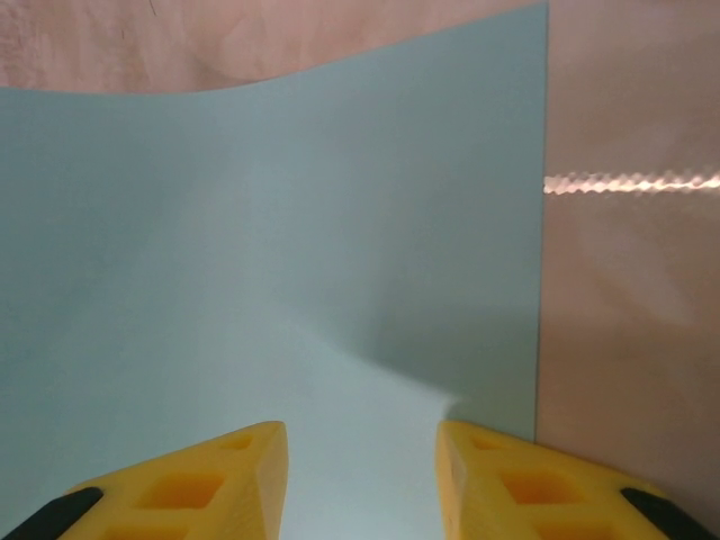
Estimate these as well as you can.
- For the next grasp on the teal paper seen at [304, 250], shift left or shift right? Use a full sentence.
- To line up with the teal paper seen at [304, 250], the gripper must shift left.
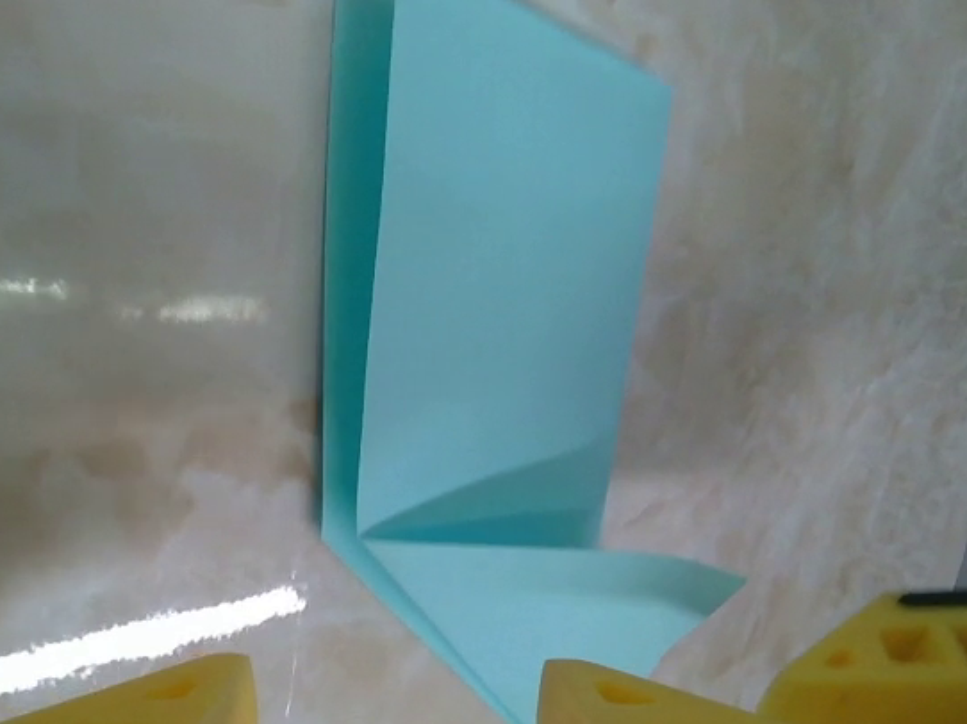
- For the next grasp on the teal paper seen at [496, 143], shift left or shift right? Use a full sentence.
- To line up with the teal paper seen at [496, 143], the gripper must shift right.
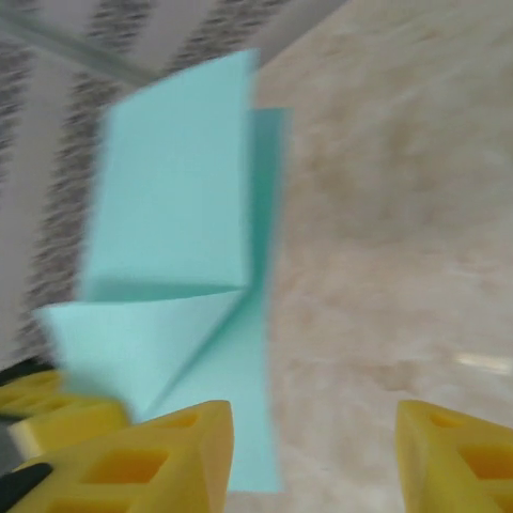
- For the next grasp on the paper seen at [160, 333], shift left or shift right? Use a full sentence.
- To line up with the paper seen at [160, 333], the gripper must shift left.
